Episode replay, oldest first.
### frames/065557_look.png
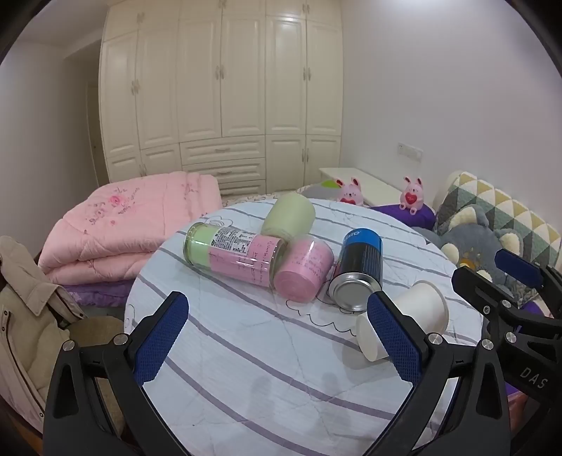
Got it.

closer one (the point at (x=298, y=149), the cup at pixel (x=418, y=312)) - the cup at pixel (x=418, y=312)
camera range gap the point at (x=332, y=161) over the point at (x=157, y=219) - 1.29 m
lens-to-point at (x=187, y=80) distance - 1.39 m
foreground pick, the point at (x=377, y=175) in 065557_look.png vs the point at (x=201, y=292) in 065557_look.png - the point at (x=201, y=292) in 065557_look.png
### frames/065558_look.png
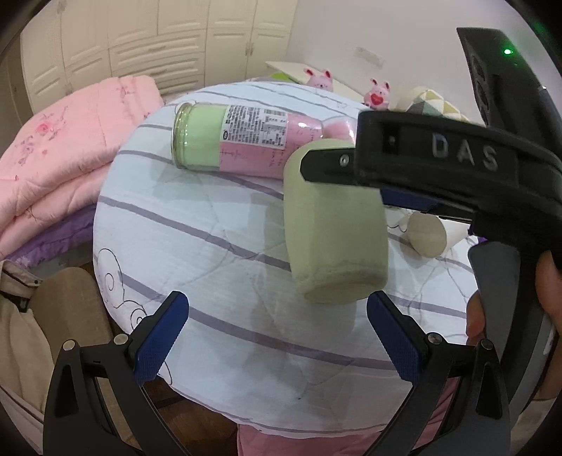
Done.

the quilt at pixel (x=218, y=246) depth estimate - 0.16 m
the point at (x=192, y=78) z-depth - 1.38 m
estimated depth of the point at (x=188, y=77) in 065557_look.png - 1.38 m
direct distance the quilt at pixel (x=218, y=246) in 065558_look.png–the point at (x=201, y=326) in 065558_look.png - 0.06 m
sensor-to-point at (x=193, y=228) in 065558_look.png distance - 0.17 m
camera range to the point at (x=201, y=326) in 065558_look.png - 0.13 m
